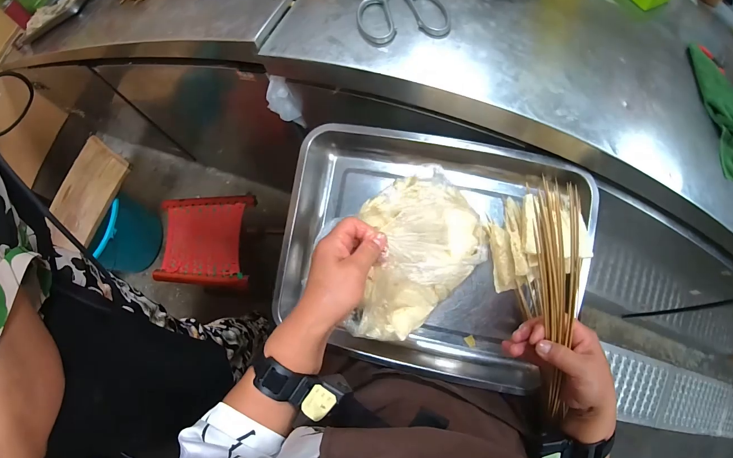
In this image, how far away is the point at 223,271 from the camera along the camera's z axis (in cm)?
82.5

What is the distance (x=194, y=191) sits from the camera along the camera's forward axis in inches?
47.74

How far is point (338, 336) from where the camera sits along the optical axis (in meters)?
0.457

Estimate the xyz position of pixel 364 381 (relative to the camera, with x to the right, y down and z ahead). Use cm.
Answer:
(0.1, 17.7, 37.5)

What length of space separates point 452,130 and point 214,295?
0.949 metres

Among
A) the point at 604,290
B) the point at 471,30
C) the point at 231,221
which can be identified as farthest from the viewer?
the point at 604,290

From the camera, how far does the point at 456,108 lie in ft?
1.419

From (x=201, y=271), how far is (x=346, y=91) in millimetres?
645

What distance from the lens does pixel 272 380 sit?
300mm

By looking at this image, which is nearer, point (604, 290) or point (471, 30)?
point (471, 30)

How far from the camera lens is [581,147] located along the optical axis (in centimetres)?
37.6

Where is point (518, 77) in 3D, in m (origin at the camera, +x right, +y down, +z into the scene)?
(0.173, -0.168, 0.336)

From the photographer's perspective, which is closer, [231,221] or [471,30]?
[471,30]

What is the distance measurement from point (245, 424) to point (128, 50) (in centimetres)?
64.1

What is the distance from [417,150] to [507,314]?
25.8 cm

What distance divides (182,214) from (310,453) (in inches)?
33.08

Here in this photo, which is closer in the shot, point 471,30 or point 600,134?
point 600,134

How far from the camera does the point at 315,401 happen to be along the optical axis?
0.301m

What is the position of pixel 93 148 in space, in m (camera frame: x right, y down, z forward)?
(-0.971, -0.303, 0.937)

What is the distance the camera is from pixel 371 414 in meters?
0.338

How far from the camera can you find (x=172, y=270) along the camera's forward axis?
0.850 m

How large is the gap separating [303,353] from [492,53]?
1.270 ft

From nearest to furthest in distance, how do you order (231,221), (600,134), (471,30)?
(600,134) < (471,30) < (231,221)
